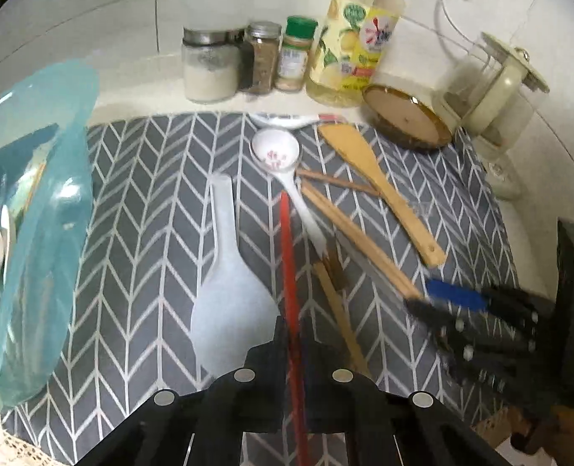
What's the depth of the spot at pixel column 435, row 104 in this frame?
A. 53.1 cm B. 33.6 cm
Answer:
B.
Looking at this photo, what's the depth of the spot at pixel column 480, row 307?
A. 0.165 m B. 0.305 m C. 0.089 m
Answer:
A.
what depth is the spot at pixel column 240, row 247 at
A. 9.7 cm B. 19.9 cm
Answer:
B.
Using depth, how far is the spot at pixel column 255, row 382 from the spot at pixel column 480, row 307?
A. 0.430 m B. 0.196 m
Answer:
B.
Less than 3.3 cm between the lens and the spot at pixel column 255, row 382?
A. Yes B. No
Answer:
B.
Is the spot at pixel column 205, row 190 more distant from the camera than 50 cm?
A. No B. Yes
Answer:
A.
